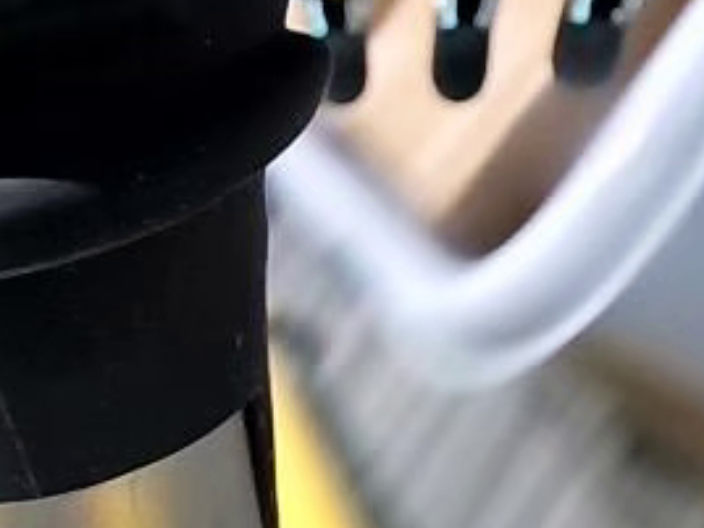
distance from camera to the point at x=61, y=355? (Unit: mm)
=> 78 mm
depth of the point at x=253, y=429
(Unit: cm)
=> 9.9 cm
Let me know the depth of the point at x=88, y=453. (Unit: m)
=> 0.088 m
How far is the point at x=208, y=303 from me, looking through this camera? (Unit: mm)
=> 84 mm
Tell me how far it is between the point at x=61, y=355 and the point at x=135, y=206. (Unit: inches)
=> 0.9 in
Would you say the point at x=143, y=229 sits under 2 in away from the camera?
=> no
